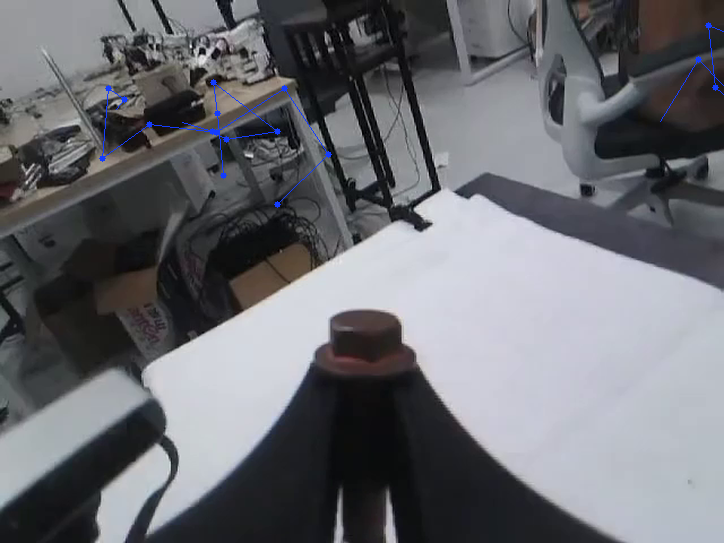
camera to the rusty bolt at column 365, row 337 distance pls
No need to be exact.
The camera's distance to the rusty bolt at column 365, row 337 comes out to 11 cm.
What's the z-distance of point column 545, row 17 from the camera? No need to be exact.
From the lens, point column 545, row 17 is about 135 cm away.
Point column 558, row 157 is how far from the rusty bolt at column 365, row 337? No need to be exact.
The Euclidean distance from the rusty bolt at column 365, row 337 to point column 558, row 157 measures 236 cm.
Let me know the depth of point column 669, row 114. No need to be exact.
From the viewpoint of this photo, point column 669, row 114 is 130 cm away.
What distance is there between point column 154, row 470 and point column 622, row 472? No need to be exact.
Straight-line distance, point column 154, row 470 to point column 622, row 472: 40 cm.
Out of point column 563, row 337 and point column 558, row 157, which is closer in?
In the depth comparison of point column 563, row 337 and point column 558, row 157, the closer one is point column 563, row 337.
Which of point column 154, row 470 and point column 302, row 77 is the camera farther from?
Of point column 154, row 470 and point column 302, row 77, the camera is farther from point column 302, row 77.
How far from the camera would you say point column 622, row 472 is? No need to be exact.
The camera depth at point column 622, row 472 is 39 cm.
